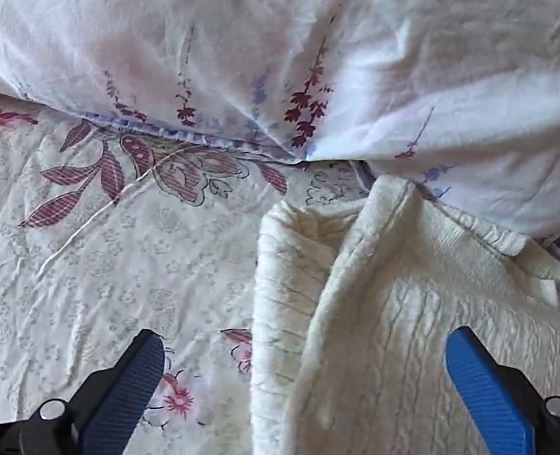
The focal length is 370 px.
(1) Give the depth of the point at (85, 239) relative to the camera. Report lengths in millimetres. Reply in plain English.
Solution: Its depth is about 157 millimeters.
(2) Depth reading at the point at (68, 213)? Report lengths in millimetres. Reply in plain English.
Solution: The camera is 164 millimeters from the point at (68, 213).
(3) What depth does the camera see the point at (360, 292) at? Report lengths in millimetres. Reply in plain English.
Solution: I'd say 150 millimeters.
